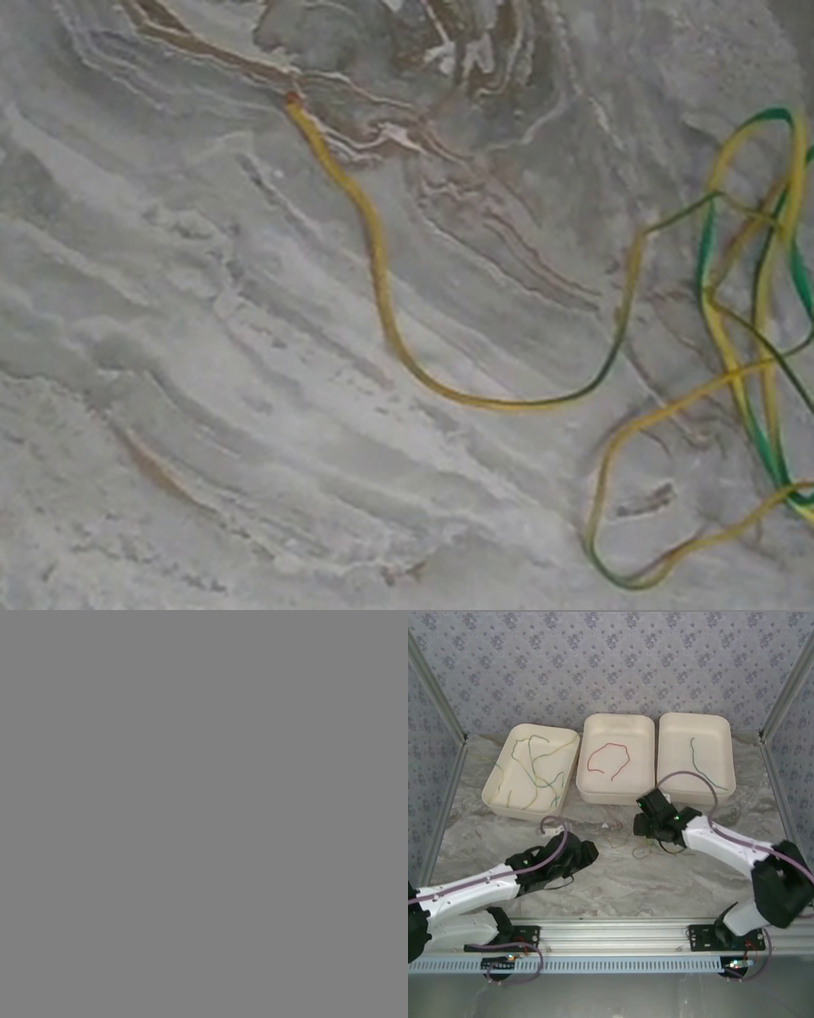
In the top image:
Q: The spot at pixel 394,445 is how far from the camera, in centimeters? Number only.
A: 21.0
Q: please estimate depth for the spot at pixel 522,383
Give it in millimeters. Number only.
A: 235
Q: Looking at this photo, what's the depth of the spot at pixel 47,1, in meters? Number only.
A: 0.169
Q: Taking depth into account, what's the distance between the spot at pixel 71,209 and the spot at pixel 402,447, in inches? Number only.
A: 3.3
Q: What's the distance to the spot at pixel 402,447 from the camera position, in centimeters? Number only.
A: 21.1
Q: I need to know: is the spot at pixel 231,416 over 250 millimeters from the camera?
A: nope
